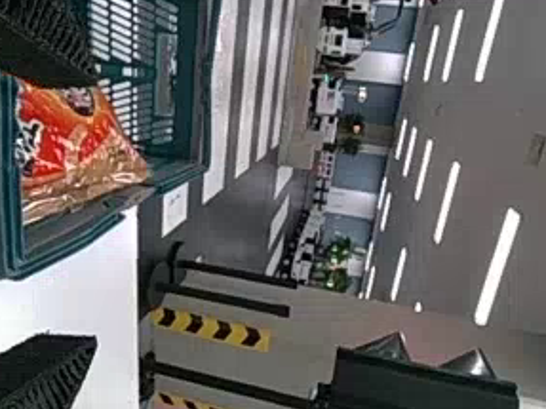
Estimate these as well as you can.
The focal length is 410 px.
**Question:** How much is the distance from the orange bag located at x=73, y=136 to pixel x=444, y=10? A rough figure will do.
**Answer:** The straight-line distance between the orange bag located at x=73, y=136 and pixel x=444, y=10 is 10.5 metres.

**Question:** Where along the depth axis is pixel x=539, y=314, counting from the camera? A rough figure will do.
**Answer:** The camera sees pixel x=539, y=314 at a depth of 3.2 metres.

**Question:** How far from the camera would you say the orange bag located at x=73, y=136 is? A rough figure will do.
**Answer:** The distance from the camera to the orange bag located at x=73, y=136 is 0.3 metres.

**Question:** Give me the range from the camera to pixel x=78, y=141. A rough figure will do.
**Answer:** Pixel x=78, y=141 is at a depth of 0.3 metres.

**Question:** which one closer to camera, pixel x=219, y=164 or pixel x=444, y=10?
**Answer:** Measured from the camera, the closer of pixel x=219, y=164 and pixel x=444, y=10 is pixel x=219, y=164.

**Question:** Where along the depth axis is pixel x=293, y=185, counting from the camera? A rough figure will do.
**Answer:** Along the camera's viewing axis, pixel x=293, y=185 is 9.4 metres out.

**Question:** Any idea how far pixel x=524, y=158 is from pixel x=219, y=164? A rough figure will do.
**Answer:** The actual distance between pixel x=524, y=158 and pixel x=219, y=164 is close to 2.9 metres.

